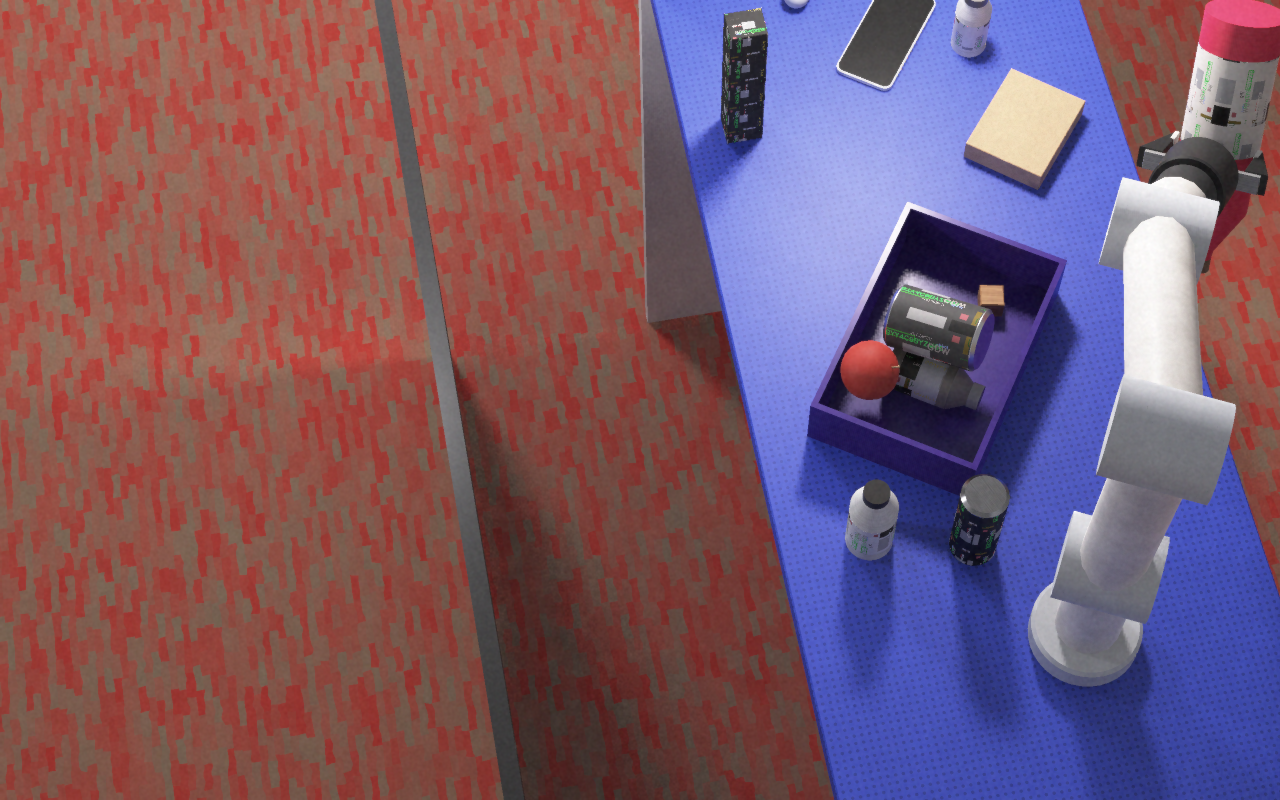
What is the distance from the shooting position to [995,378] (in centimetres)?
280.8

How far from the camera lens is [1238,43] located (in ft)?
8.47

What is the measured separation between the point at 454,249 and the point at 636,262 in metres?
0.30

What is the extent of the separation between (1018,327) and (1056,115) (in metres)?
0.29

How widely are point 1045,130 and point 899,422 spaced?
43.6 centimetres

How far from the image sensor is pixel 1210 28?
260.0 centimetres

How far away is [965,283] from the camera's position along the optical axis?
2869 mm

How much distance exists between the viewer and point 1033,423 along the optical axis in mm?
2783

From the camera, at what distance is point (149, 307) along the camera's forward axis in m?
3.90

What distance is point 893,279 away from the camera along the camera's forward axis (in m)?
2.87

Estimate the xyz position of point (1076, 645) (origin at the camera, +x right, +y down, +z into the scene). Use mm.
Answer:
(473, 266, 2600)

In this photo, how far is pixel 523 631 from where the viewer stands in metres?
3.62

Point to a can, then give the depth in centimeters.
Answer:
(979, 519), 258.9 centimeters

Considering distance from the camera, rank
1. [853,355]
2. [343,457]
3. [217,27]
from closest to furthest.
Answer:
[853,355]
[343,457]
[217,27]

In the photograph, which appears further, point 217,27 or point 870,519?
point 217,27

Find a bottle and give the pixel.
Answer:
(1233, 90)

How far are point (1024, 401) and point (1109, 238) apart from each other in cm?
39.4

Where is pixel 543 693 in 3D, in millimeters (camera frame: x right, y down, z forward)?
(-144, 438, 3578)

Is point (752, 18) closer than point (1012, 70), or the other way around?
point (752, 18)
